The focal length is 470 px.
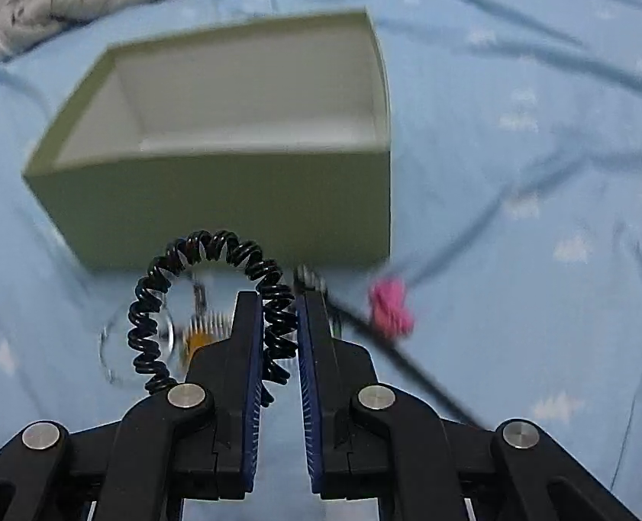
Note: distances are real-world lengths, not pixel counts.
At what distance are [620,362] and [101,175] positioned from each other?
13.65 inches

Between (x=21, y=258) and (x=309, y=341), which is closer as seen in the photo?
(x=309, y=341)

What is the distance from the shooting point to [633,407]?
22.7cm

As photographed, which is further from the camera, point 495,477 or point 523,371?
point 523,371

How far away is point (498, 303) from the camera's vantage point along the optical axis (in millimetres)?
293

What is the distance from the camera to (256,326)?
110 millimetres

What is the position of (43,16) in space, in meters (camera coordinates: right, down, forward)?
(-0.515, -0.440, 0.674)

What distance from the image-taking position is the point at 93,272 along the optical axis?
0.351 m

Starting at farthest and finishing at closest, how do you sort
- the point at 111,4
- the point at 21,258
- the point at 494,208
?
1. the point at 111,4
2. the point at 21,258
3. the point at 494,208

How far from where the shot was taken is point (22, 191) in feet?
1.416

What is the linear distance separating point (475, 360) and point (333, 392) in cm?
21.0

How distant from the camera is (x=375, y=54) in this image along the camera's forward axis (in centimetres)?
32.7

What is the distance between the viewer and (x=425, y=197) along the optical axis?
1.156 ft

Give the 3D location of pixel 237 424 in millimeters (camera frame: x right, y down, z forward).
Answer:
(-14, 31, 82)

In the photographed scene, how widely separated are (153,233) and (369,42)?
0.232 metres

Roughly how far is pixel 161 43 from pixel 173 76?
0.118 ft

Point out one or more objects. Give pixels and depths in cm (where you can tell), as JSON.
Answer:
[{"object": "black spiral hair tie", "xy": [201, 255]}, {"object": "box", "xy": [217, 194], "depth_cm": 27.7}]

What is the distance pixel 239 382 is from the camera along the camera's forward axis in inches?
3.58
